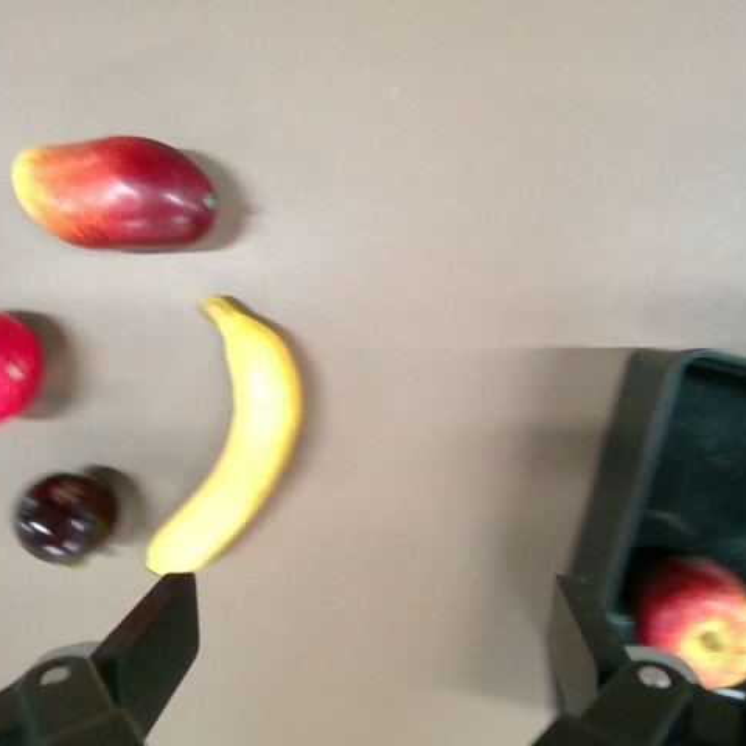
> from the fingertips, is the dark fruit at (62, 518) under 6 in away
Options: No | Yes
No
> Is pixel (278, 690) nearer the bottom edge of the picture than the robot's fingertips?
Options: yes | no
yes
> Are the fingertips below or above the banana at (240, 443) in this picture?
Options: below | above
below
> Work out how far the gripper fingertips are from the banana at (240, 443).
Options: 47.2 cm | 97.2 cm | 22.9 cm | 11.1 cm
22.9 cm
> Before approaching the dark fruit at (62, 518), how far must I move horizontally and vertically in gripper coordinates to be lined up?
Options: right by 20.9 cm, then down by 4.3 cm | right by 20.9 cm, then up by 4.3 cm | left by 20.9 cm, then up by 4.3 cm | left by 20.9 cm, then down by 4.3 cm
left by 20.9 cm, then down by 4.3 cm
